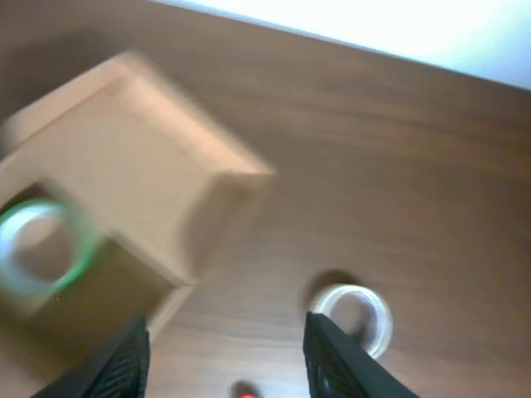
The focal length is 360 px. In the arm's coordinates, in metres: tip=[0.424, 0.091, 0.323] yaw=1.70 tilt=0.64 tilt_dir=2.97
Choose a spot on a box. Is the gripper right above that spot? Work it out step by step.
Box: at (116, 148)
Spot straight below the gripper: (166, 277)
Gap right in the picture ≈ -0.064 m
Gap up in the picture ≈ 0.151 m
Picture right, in the arm's axes = (cos(yaw), sin(yaw)) = (cos(1.70), sin(1.70)) = (-0.129, 0.992)
Picture up, in the arm's axes = (-sin(yaw), cos(yaw)) = (-0.992, -0.129)
Move = gap right × picture right + gap up × picture up = -0.064 × (-0.129, 0.992) + 0.151 × (-0.992, -0.129) = (-0.142, -0.083) m
Target = tip + move = (0.424, 0.091) + (-0.142, -0.083) = (0.282, 0.008) m
Distance to move = √((-0.142)² + (-0.083)²) = 0.164 m
Lined up (within 0.02 m)? 0.164 ≥ 0.02, so no
